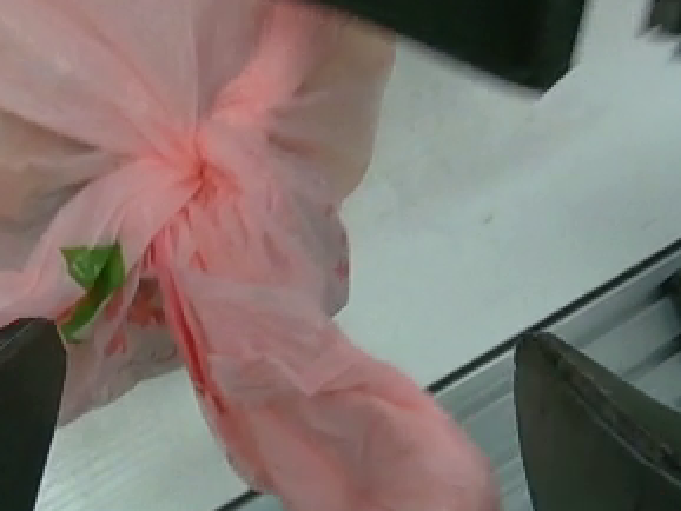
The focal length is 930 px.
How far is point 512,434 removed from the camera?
448 millimetres

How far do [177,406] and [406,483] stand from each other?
233 millimetres

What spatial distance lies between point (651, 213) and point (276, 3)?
0.306m

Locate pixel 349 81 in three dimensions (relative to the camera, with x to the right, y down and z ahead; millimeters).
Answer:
(3, -48, 256)

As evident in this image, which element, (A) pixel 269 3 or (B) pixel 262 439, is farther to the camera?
(A) pixel 269 3

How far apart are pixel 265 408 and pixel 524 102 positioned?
1.030 ft

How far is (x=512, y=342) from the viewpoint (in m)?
0.449

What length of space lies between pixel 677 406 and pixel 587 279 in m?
0.088

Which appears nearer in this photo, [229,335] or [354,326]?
[229,335]

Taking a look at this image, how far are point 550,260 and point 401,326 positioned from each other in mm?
88

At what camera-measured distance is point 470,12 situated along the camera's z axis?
0.622 ft

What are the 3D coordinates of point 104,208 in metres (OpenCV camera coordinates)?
(-0.053, -0.011, 0.209)

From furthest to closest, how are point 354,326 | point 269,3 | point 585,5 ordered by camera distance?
point 354,326 → point 269,3 → point 585,5

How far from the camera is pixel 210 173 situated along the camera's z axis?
0.216m

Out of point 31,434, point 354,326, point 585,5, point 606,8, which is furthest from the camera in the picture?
point 606,8

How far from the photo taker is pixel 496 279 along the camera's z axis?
1.465 ft

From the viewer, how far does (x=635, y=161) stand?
484 mm

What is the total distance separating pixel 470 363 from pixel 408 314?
1.59 inches

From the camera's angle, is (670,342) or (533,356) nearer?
(533,356)

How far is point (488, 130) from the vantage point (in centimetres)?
44.8

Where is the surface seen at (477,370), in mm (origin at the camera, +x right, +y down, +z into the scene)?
(64, 54, 441)

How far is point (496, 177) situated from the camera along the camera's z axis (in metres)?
0.449

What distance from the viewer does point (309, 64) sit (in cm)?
24.1
